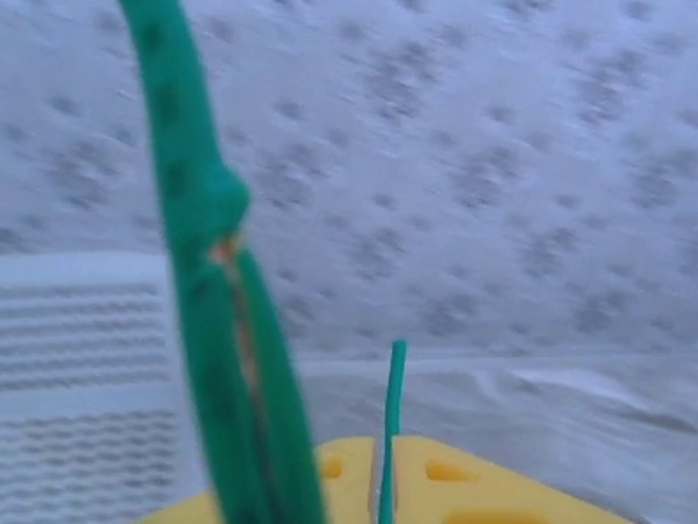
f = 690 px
Prompt: 78 centimetres — is the spot at pixel (625, 111) closer than that to the camera? (Y/N)
Response: Y.

Prompt: Can you estimate how far the spot at pixel (384, 317) is from the spot at pixel (454, 106)? Report lengths in cm. Spell it out.
Response: Eighteen centimetres.

Prompt: How far apart are the spot at pixel (625, 111) and the spot at pixel (458, 306) in real space, point to point? Report lengths in cm. Spell it out.
Response: Eighteen centimetres.

Prompt: Can you measure the spot at pixel (120, 484) to the spot at pixel (11, 407)? Report lengths in cm. Spell it out.
Response: Nine centimetres.

Prompt: Determine whether the spot at pixel (384, 317) or the spot at pixel (120, 484) is closer to the camera.
Response: The spot at pixel (120, 484).

Prompt: what depth is the spot at pixel (290, 243) at
Report lengths in cm. Spell it out.
Response: Forty-four centimetres.

Prompt: What is the distance between the camera and the spot at pixel (458, 306)? Report lengths in cm. Spell it out.
Response: Fifty centimetres.

Prompt: Let me know the depth of the spot at pixel (11, 407). Report lengths in cm. Spell it out.
Response: Forty-six centimetres.

